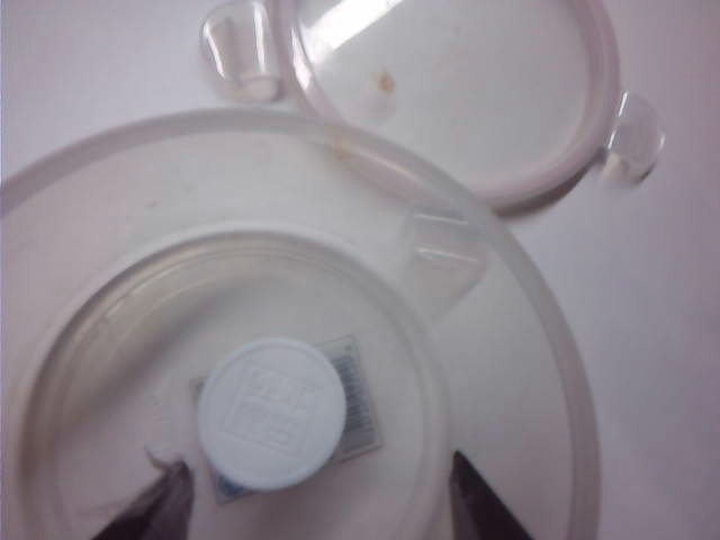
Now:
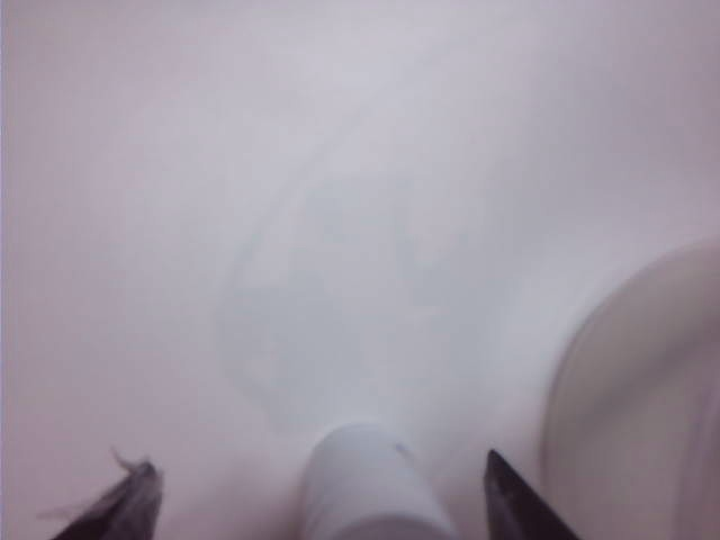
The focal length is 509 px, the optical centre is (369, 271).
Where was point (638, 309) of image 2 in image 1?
[121, 304]
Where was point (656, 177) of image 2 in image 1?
[127, 179]
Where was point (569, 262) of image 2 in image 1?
[39, 272]
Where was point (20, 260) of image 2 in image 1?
out of view
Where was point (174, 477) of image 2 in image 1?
out of view
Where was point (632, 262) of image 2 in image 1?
[110, 261]
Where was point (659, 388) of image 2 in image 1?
[154, 374]
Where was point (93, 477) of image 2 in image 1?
out of view
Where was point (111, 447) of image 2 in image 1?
out of view
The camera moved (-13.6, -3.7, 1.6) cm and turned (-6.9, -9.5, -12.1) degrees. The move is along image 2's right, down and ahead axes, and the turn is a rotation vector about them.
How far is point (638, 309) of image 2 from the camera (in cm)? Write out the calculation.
Match in image 1: (121, 304)
Lens distortion: small
Corrected for the turn = (121, 304) rotated by (6.9, 9.5, 12.1) degrees = (222, 202)
Shift in x = 222 − 638 = -416 px
Pixels from centre = 222 − 369 = -147 px
Depth = (focal length × move right − pixels from centre × move ahead) ÷ shift = (509 × (-13.6) − (-147) × 1.6) ÷ (-416) = (-6922.4 − (-235.2)) ÷ (-416) = -6687.2 ÷ (-416) = 16.1 cm
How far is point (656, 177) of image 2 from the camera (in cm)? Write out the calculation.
Match in image 1: (127, 179)
Lens distortion: small
Corrected for the turn = (127, 179) rotated by (6.9, 9.5, 12.1) degrees = (247, 82)
Shift in x = 247 − 656 = -409 px
Pixels from centre = 247 − 369 = -122 px
Depth = (focal length × move right − pixels from centre × move ahead) ÷ shift = (509 × (-13.6) − (-122) × 1.6) ÷ (-409) = (-6922.4 − (-195.2)) ÷ (-409) = -6727.2 ÷ (-409) = 16.4 cm
